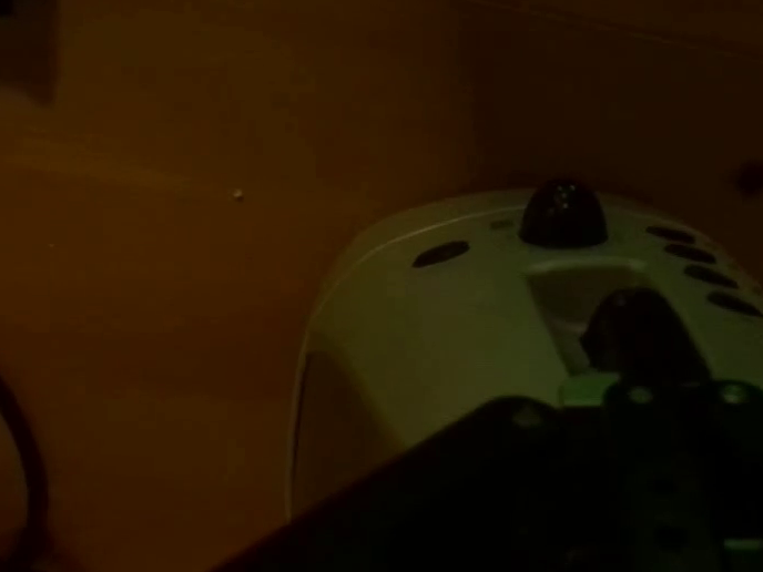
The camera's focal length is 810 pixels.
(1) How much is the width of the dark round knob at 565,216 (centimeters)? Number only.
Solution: 2.4
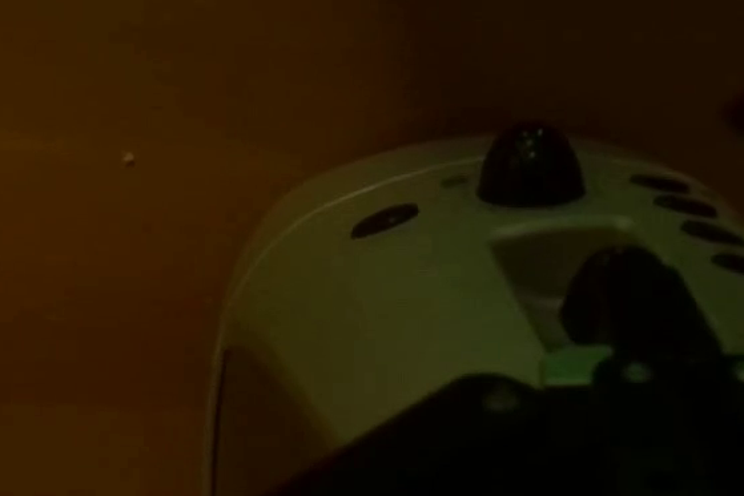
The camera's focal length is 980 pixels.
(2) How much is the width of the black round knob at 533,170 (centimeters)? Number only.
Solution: 2.4
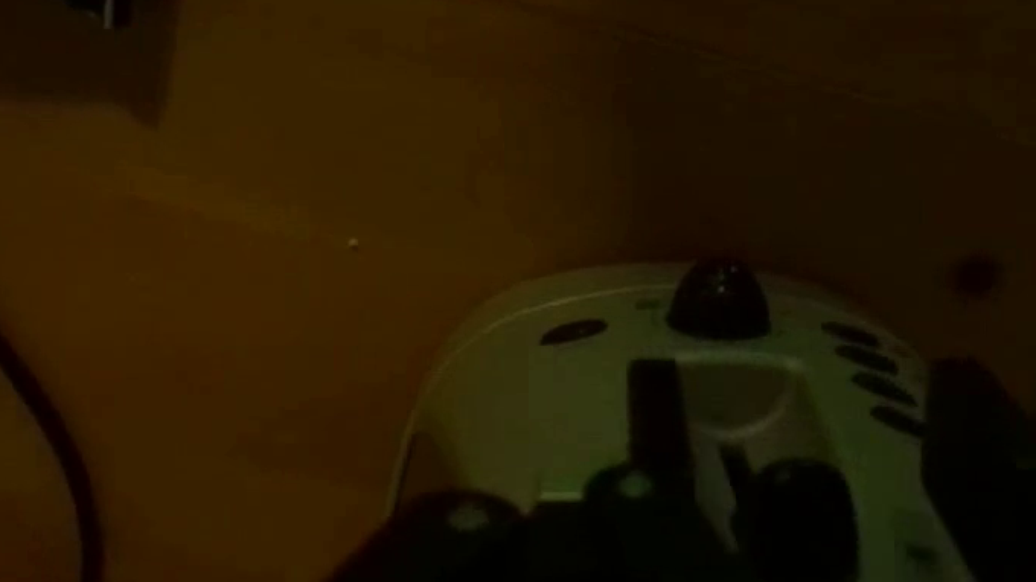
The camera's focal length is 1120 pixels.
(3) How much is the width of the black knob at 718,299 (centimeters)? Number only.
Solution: 2.4
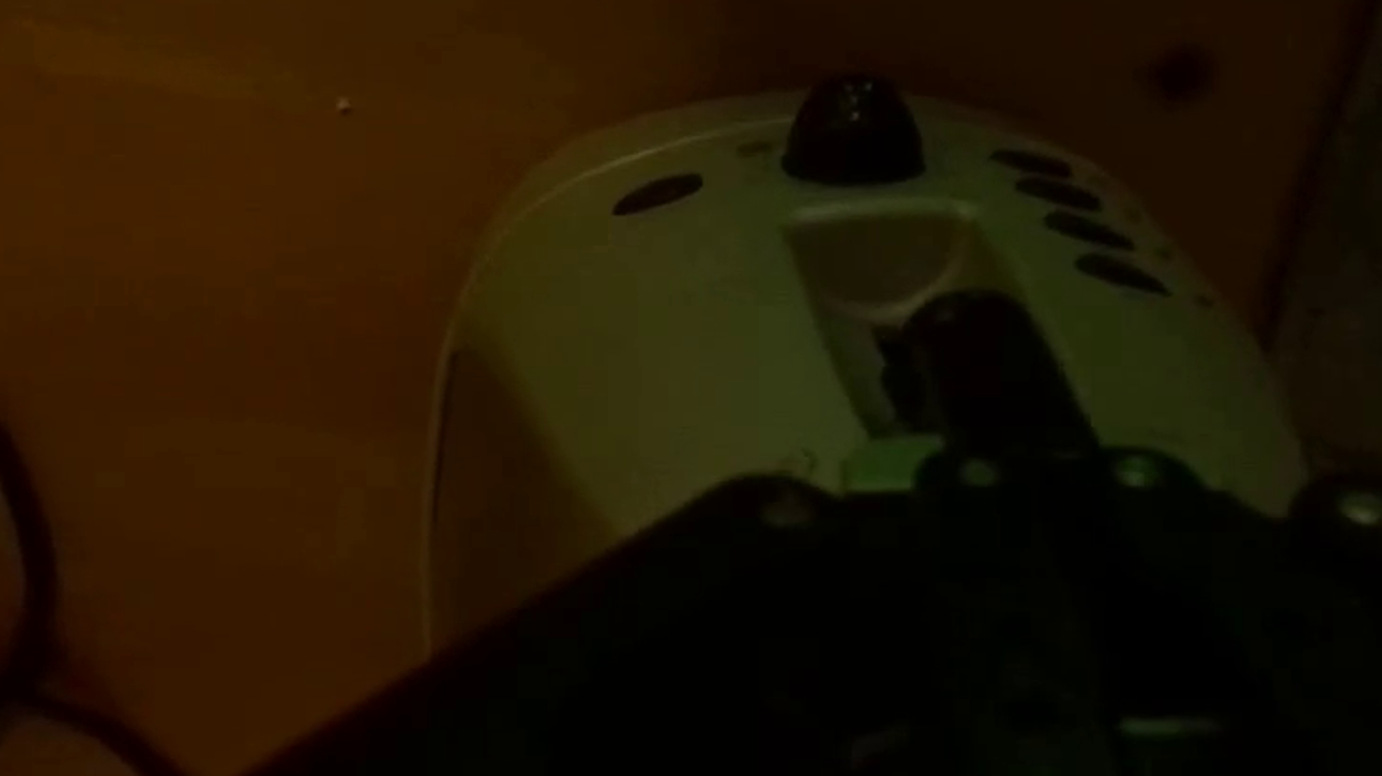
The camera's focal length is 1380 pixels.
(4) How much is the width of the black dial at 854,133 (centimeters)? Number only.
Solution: 2.4
